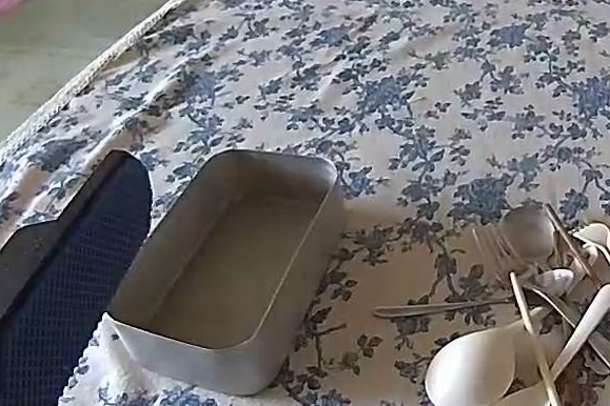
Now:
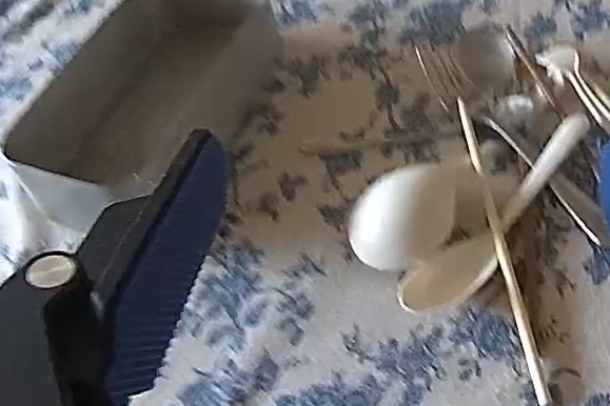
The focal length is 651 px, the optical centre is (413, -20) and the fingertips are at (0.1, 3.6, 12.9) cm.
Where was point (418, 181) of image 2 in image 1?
[482, 342]
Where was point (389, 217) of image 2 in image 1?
[460, 372]
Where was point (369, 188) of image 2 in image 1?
[440, 349]
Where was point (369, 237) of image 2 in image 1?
[444, 388]
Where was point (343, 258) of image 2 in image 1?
[420, 405]
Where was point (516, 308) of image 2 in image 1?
out of view
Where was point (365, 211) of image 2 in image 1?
[439, 368]
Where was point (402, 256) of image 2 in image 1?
[473, 403]
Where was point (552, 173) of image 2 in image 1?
[590, 332]
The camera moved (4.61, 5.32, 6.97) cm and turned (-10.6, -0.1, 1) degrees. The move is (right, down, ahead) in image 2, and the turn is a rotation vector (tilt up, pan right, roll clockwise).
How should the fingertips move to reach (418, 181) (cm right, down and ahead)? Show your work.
Match in image 1: (482, 342)
Lens distortion: too large to triangulate
Estimated depth ≈ 32.1 cm
Right of the camera ≈ 0.3 cm
Down from the camera ≈ 10.3 cm
Offset = (right, down, depth) − fingertips = (0.3, 10.3, 32.1) − (0.1, 3.6, 12.9) = (0.2, 6.7, 19.2) cm
Between the fingers? no
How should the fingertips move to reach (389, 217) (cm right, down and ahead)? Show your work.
Match in image 1: (460, 372)
Lens distortion: too large to triangulate
Estimated depth ≈ 30.8 cm
Right of the camera ≈ -1.2 cm
Down from the camera ≈ 11.8 cm
Offset = (right, down, depth) − fingertips = (-1.2, 11.8, 30.8) − (0.1, 3.6, 12.9) = (-1.3, 8.2, 17.9) cm
Between the fingers? no
